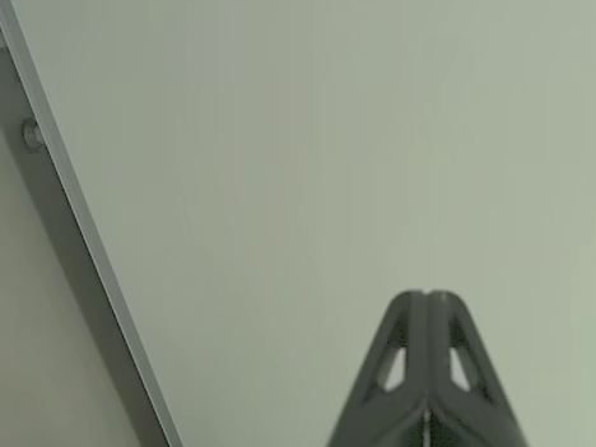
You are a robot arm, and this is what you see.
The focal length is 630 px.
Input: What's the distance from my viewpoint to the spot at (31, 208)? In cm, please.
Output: roughly 78.8 cm
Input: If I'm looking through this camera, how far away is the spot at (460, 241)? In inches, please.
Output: roughly 25.8 in
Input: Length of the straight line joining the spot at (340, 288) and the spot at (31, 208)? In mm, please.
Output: roughly 376 mm
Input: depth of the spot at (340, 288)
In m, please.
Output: roughly 0.723 m
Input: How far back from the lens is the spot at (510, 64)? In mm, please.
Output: roughly 553 mm
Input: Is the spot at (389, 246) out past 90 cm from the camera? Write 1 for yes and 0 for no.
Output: 0
